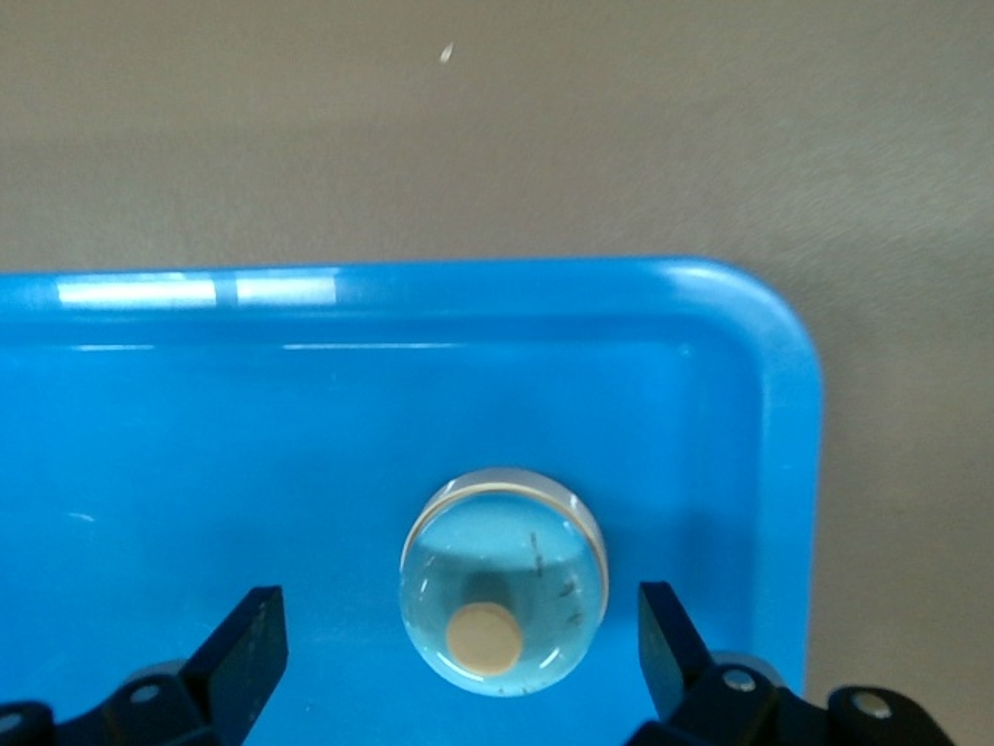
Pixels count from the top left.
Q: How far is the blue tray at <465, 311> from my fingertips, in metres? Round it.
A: 0.08 metres.
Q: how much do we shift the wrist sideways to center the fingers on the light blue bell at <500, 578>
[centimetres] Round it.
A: Right 1 centimetre.
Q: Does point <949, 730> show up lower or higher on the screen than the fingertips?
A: In the 2D image, point <949, 730> appears lower than the fingertips.
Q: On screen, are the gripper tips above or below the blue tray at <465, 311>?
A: In the picture, the gripper tips are below the blue tray at <465, 311>.
